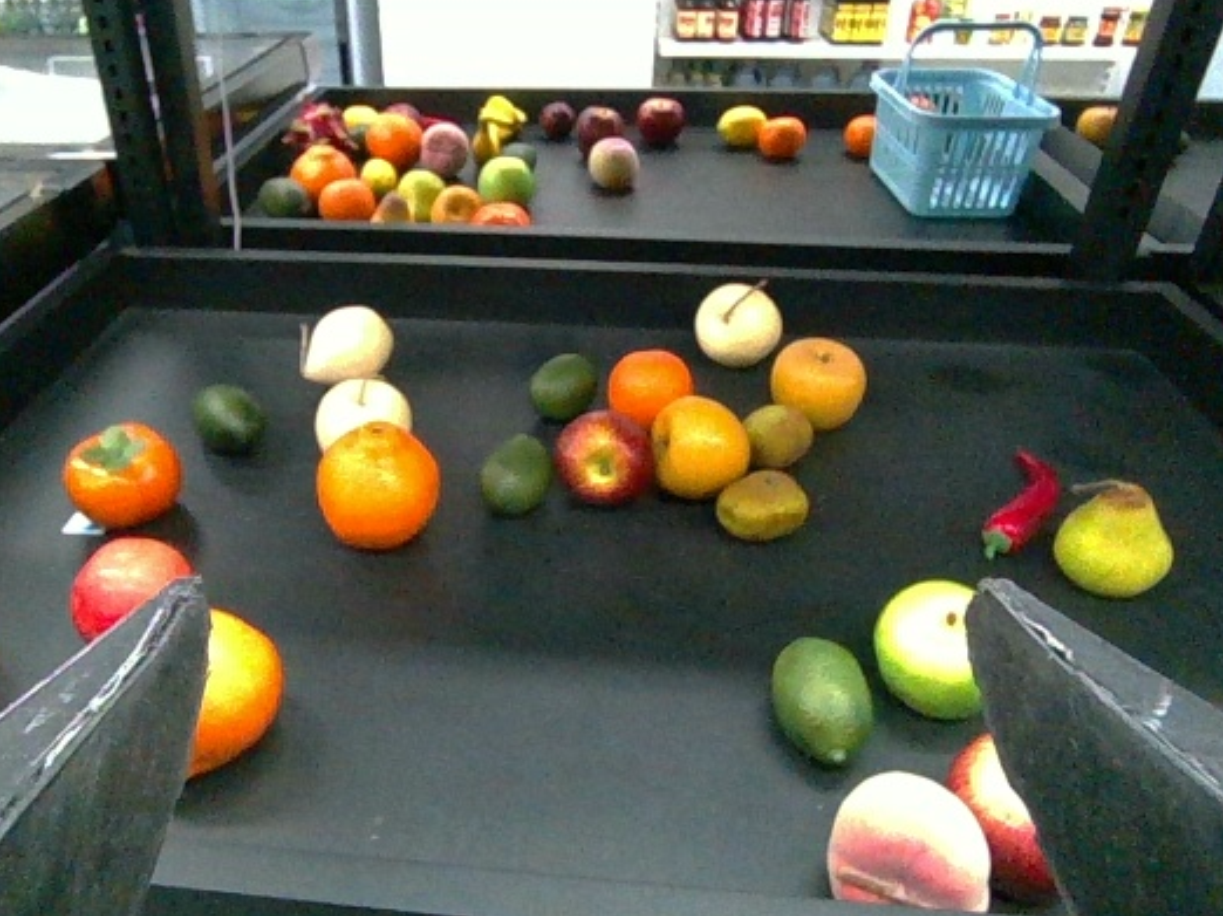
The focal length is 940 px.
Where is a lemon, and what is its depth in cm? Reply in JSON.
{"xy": [741, 125], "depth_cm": 174.4}
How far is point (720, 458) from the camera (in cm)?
76.1
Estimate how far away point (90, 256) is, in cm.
107.1
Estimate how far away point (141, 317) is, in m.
1.094
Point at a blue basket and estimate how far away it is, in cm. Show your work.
Location: (954, 158)
Endpoints: (877, 119), (1057, 119)
Apparent size = 1057 - 877 = 180 px
Real size ≈ 26.9 cm
Depth = focal length * real size / apparent size = 940 * 26.9 / 180 = 140.5 cm
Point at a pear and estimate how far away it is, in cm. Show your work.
Location: (1116, 551)
Endpoints: (1114, 481), (1114, 596)
Apparent size = 596 - 481 = 115 px
Real size ≈ 8.1 cm
Depth = focal length * real size / apparent size = 940 * 8.1 / 115 = 66.2 cm
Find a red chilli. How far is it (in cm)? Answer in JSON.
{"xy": [1022, 516], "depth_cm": 71.5}
